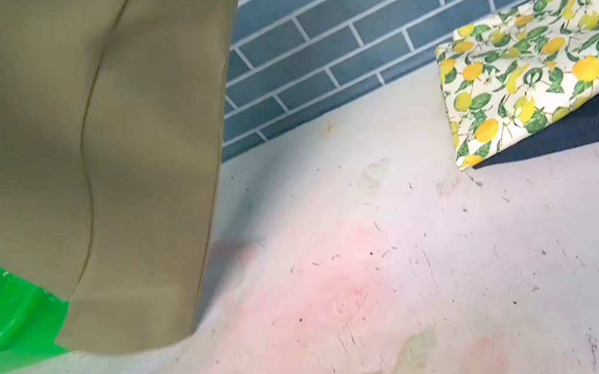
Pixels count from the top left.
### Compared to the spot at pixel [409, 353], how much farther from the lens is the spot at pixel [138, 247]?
10 cm.

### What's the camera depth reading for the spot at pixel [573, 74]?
31 cm.

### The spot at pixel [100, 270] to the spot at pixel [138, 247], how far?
3 cm.

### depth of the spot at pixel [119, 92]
38 cm.

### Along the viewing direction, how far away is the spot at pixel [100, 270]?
44 cm.

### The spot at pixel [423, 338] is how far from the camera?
34 cm.

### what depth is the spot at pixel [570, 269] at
30 cm.

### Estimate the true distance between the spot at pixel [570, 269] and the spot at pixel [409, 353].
15 cm.

